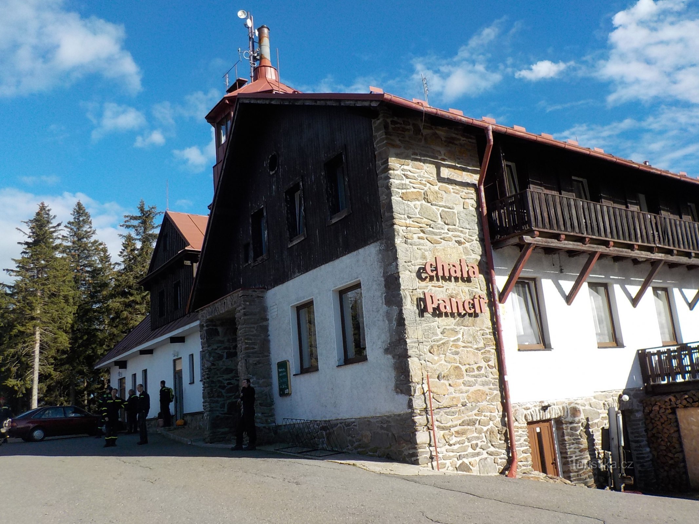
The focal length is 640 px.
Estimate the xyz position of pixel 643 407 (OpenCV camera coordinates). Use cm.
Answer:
(670, 331, 1451)

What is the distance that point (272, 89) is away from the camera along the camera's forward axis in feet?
83.1

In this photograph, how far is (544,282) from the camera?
1352cm

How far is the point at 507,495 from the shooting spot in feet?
28.7

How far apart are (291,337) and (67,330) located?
29.5 meters

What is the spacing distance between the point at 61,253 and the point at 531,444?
4129 centimetres

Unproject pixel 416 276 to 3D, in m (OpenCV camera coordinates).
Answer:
(1.19, 0.26, 11.38)

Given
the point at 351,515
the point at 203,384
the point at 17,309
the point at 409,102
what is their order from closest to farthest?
the point at 351,515, the point at 409,102, the point at 203,384, the point at 17,309

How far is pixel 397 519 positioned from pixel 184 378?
56.2 ft

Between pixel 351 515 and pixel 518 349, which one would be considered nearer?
pixel 351 515

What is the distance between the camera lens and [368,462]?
36.1ft

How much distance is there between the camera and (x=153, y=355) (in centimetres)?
2686

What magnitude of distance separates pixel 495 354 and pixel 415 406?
2141 mm

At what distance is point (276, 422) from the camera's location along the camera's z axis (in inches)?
589

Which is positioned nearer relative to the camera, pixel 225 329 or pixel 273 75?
pixel 225 329

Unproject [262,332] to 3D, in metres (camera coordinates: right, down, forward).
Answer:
(-2.11, 1.71, 15.53)

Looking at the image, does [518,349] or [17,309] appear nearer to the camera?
[518,349]

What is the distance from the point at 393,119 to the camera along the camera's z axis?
11984mm

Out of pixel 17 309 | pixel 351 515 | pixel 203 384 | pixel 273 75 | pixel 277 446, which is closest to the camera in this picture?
pixel 351 515

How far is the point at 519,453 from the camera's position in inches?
462

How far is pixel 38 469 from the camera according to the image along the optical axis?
42.2ft

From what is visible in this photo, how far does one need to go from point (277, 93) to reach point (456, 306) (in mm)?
6864

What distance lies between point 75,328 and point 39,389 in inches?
166
